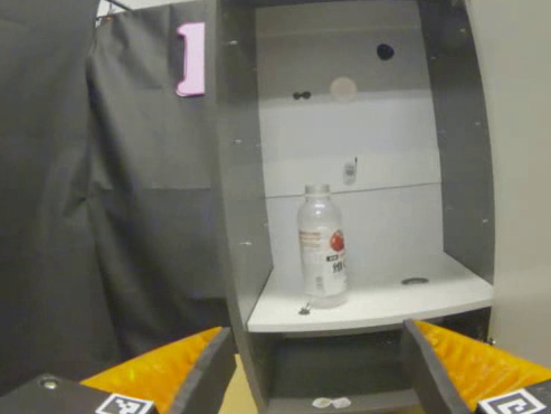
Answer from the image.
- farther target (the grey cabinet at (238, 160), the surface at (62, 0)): surface at (62, 0)
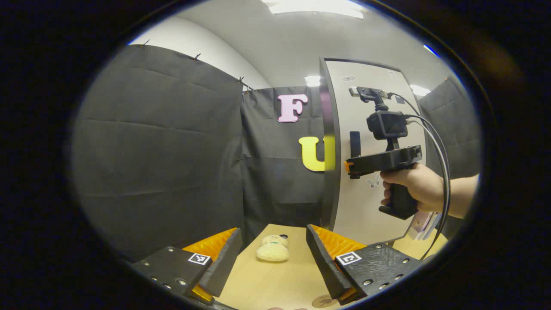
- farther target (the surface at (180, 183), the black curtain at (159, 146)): surface at (180, 183)
